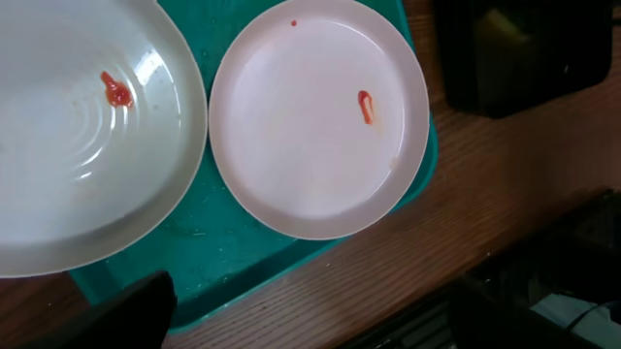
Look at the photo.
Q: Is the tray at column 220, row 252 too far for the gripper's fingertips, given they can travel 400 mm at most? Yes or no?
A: No.
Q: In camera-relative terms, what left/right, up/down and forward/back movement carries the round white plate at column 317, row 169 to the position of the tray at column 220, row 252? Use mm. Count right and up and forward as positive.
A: [-77, -66, -16]
